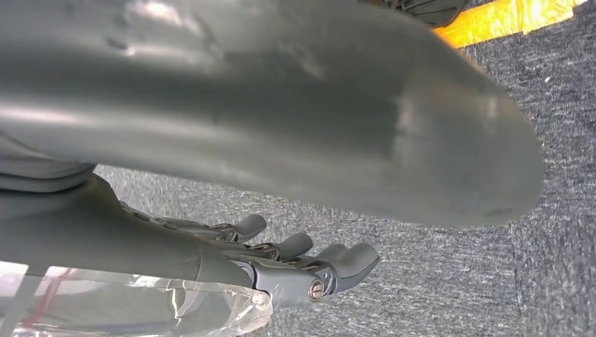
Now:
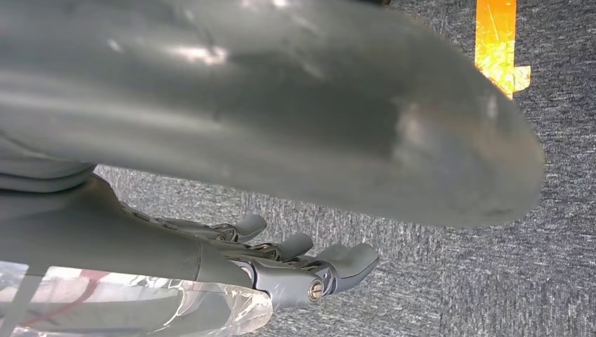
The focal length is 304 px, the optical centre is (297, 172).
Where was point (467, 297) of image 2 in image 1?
[543, 248]
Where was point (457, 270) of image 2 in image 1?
[528, 221]
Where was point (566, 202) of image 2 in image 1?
out of view
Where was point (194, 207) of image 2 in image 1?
[240, 197]
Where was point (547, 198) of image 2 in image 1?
out of view
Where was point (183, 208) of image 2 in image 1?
[230, 200]
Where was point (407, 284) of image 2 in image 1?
[472, 243]
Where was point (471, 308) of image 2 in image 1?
[551, 260]
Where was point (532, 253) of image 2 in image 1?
out of view
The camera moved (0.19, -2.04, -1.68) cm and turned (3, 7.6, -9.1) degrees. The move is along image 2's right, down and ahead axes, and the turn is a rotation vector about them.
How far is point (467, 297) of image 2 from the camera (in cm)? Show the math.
Same point in image 1: (543, 248)
Lens distortion: small
Without the rotation = (543, 248) rotated by (-3, -7.6, 9.1) degrees = (471, 290)
Disparity in y = 290 - 297 = -7 px, too small to triangulate
Depth by eye ≈ 63.2 cm
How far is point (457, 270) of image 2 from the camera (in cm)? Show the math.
Same point in image 1: (528, 221)
Lens distortion: small
Without the rotation = (528, 221) rotated by (-3, -7.6, 9.1) degrees = (462, 263)
Disparity in y = 263 - 270 = -7 px, too small to triangulate
Depth by eye ≈ 64.5 cm
